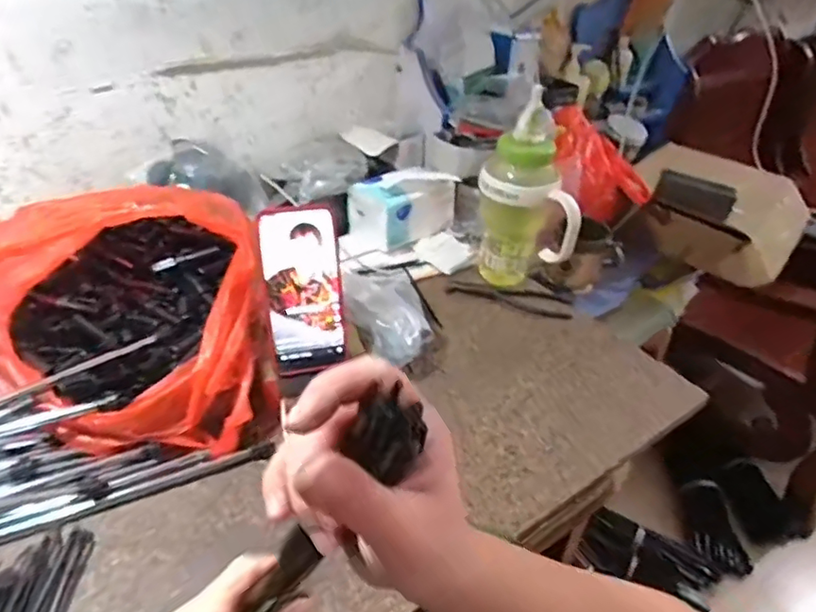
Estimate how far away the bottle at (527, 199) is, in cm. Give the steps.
Edge pixels: (532, 86), (532, 261)
Actual span across the line of sight ≈ 23.3 cm
Span in pixels = 261 − 86 = 175 px
Focal length ≈ 580 px
Distance from the camera = focal length × actual span / span in pixels = 580 × 23.3 / 175 = 77.2 cm
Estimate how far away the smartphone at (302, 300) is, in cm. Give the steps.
Edge pixels: (293, 207), (316, 372)
Actual span across the line of sight ≈ 16.6 cm
Span in pixels = √((316 − 293)² + (372 − 207)²) = 167 px
Distance from the camera = focal length × actual span / span in pixels = 580 × 16.6 / 167 = 57.7 cm
